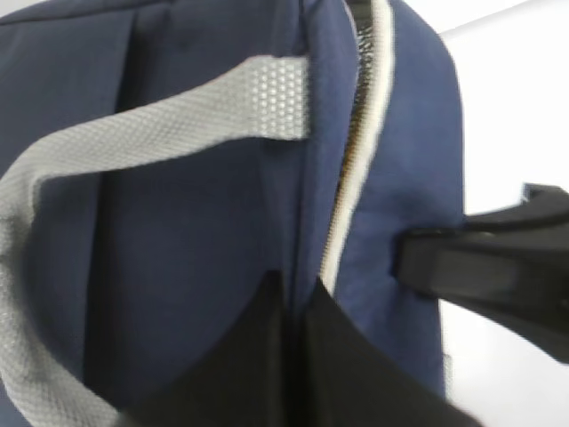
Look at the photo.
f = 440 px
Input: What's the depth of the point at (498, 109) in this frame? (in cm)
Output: It's roughly 62.0 cm from the lens.
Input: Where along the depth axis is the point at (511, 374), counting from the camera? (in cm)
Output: 67.5 cm.
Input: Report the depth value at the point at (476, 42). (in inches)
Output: 24.3 in from the camera.
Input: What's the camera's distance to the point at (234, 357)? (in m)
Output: The camera is 0.075 m from the point at (234, 357).
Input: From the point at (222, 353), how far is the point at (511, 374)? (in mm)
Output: Roughly 739 mm in a straight line.
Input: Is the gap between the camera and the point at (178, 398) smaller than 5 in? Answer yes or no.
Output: yes
